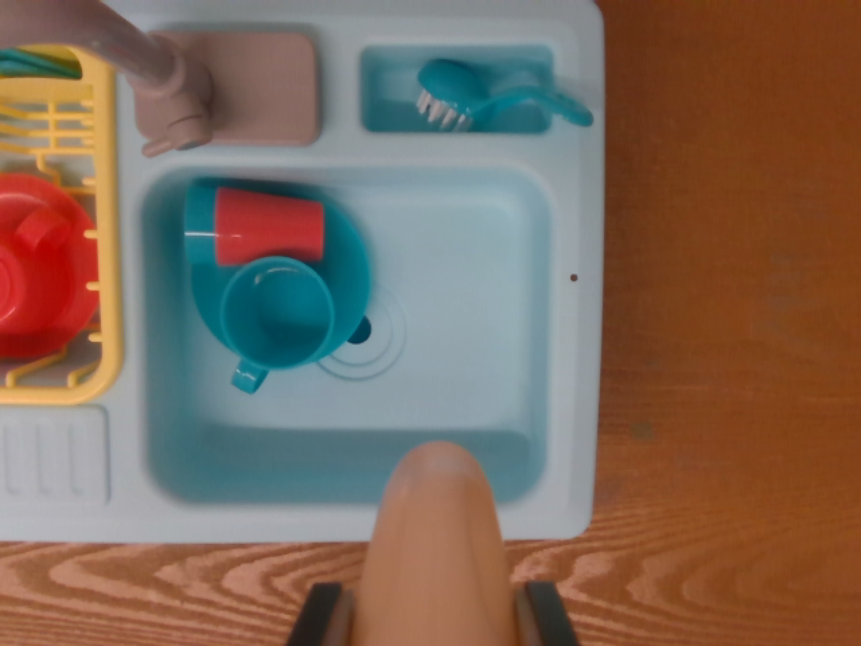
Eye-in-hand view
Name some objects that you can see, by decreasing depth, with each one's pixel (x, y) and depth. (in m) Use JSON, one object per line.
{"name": "toy sink", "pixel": [486, 246], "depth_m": 0.460}
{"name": "teal cup", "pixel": [276, 312], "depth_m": 0.460}
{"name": "teal bowl", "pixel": [345, 265], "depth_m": 0.452}
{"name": "yellow dish rack", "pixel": [62, 132], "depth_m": 0.427}
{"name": "red bowl", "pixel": [47, 261], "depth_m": 0.427}
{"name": "red cup", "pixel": [35, 272], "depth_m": 0.417}
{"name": "red cup", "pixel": [249, 226], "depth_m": 0.416}
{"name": "teal brush", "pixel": [454, 96], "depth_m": 0.401}

